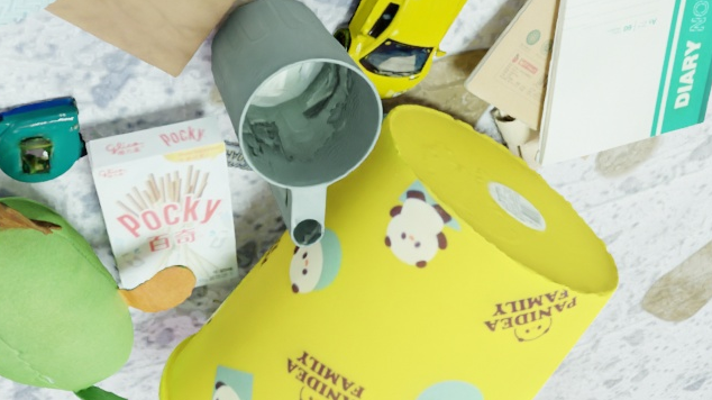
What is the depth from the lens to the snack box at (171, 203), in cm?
70.0
